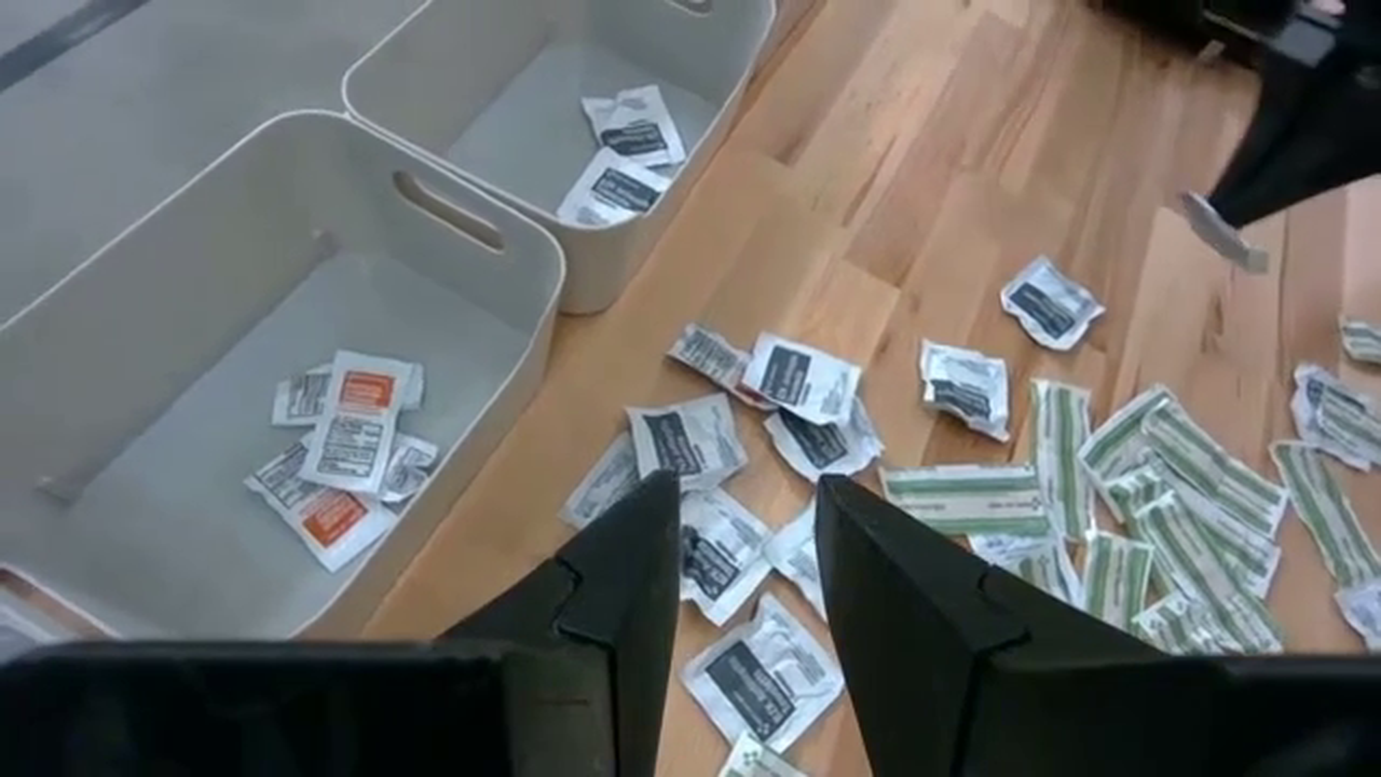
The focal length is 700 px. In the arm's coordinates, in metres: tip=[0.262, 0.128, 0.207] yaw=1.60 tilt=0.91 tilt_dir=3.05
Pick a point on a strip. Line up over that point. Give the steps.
Strip: pixel (972, 499)
Where the gripper would land: (645, 701)
Error right in the image ~ 0.157 m
Error up in the image ~ 0.094 m
Image right, in the arm's axes = (cos(yaw), sin(yaw)) = (cos(1.60), sin(1.60)) = (-0.029, 1.000)
Image up, in the arm's axes = (-sin(yaw), cos(yaw)) = (-1.000, -0.029)
Move = error right * image right + error up * image up = 0.157 * (-0.029, 1.000) + 0.094 * (-1.000, -0.029) = (-0.099, 0.154) m
Target = tip + move = (0.262, 0.128) + (-0.099, 0.154) = (0.163, 0.282) m
Length of the move = sqrt((-0.099)**2 + 0.154**2) = 0.183 m
Lined up already (within 0.02 m)? 0.183 >= 0.02, so no
